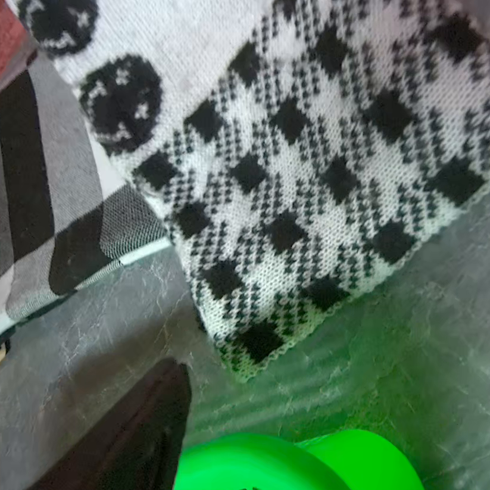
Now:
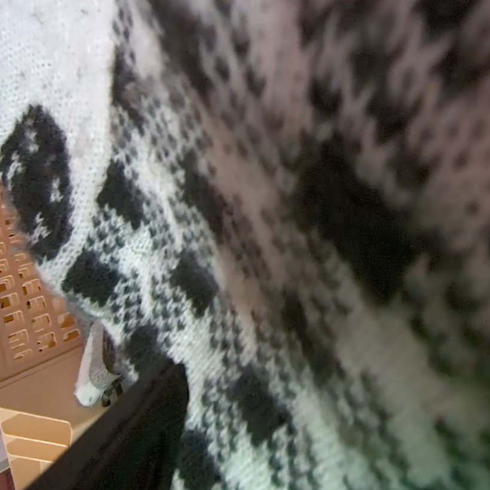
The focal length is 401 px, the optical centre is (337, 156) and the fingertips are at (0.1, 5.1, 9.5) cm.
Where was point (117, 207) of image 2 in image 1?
[198, 127]
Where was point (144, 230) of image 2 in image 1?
[212, 144]
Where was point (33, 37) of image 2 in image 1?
[155, 15]
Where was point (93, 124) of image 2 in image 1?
[196, 76]
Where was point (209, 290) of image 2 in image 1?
[260, 177]
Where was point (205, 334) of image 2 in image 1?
[248, 203]
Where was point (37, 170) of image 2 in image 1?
[126, 96]
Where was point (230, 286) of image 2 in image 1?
[283, 171]
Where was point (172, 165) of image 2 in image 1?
[270, 104]
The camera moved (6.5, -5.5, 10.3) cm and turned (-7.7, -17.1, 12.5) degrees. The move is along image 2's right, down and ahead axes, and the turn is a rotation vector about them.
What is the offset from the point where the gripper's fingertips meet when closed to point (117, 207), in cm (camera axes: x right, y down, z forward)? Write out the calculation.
In image 1: (198, 127)
Lens distortion: small
With the camera's turn undone = (198, 127) rotated by (7.7, 17.1, -12.5) degrees = (313, 92)
Shift in x = 313 - 117 = 196 px
Pixels from centre = 313 - 337 = -24 px
Depth = (focal length * move right - pixels from centre * move ahead) / shift = (401 * 6.5 - (-24) * 10.3) / 196 = (2606.5 - (-247.2)) / 196 = 2853.7 / 196 = 14.6 cm
Right of the camera: about -8.0 cm
Down from the camera: about 1.7 cm
Offset = (right, down, depth) - fingertips = (-8.0, 1.7, 14.6) - (0.1, 5.1, 9.5) = (-8.1, -3.4, 5.1) cm
Between the fingers? no
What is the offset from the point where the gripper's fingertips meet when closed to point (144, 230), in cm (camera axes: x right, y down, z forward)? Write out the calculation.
In image 1: (212, 144)
Lens distortion: small
With the camera's turn undone = (212, 144) rotated by (7.7, 17.1, -12.5) degrees = (329, 105)
Shift in x = 329 - 144 = 185 px
Pixels from centre = 329 - 337 = -8 px
Depth = (focal length * move right - pixels from centre * move ahead) / shift = (401 * 6.5 - (-8) * 10.3) / 185 = (2606.5 - (-82.4)) / 185 = 2688.9 / 185 = 14.5 cm
Right of the camera: about -7.0 cm
Down from the camera: about 2.5 cm
Offset = (right, down, depth) - fingertips = (-7.0, 2.5, 14.5) - (0.1, 5.1, 9.5) = (-7.1, -2.6, 5.0) cm
Between the fingers? no
